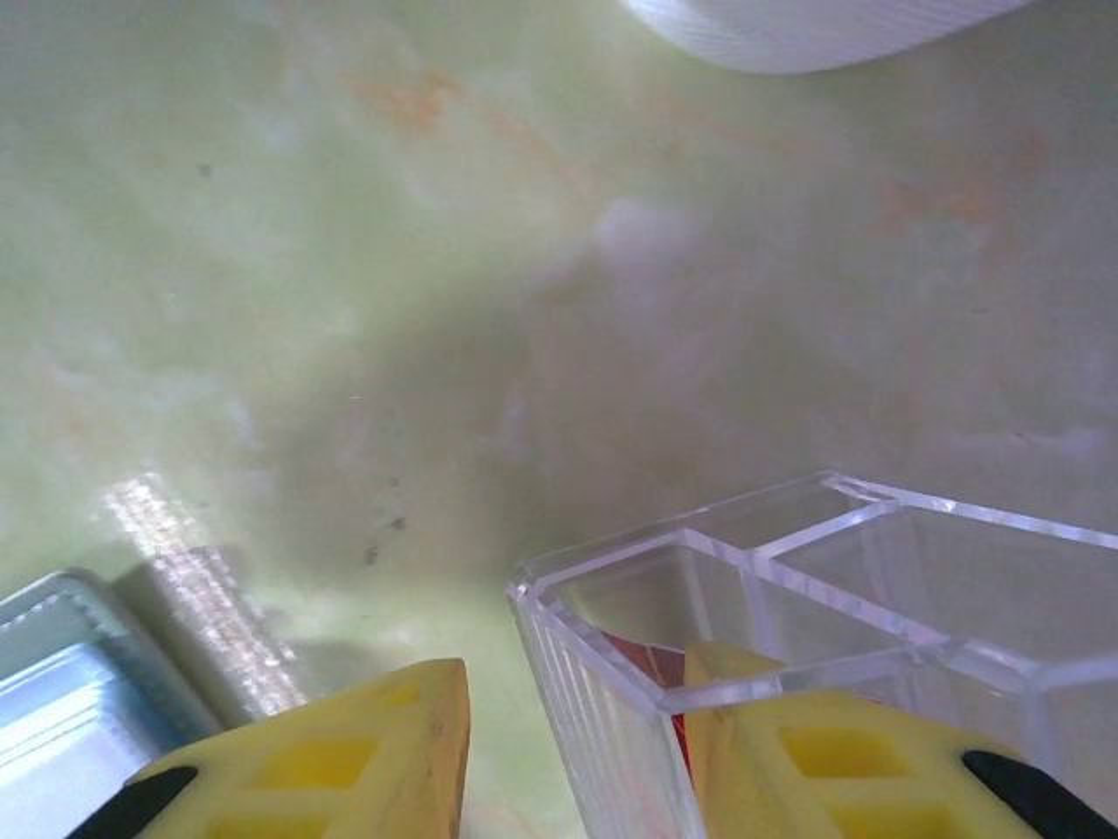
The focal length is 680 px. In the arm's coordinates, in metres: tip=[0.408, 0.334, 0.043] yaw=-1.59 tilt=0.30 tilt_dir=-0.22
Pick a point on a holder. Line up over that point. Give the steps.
Holder: pixel (53, 691)
Going straight down, the gripper lands at: (572, 655)
Offset right in the image ≈ -0.083 m
Offset up in the image ≈ -0.007 m
Image right, in the arm's axes = (cos(yaw), sin(yaw)) = (cos(-1.59), sin(-1.59)) = (-0.019, -1.000)
Image up, in the arm's axes = (-sin(yaw), cos(yaw)) = (1.000, -0.019)
Move = offset right · image right + offset up · image up = -0.083 · (-0.019, -1.000) + (-0.007) · (1.000, -0.019) = (-0.005, 0.083) m
Goal = tip + move = (0.408, 0.334) + (-0.005, 0.083) = (0.403, 0.417) m
Length of the move = √((-0.005)² + 0.083²) = 0.083 m
Lined up to begin with (within 0.02 m)? 0.083 ≥ 0.02, so no
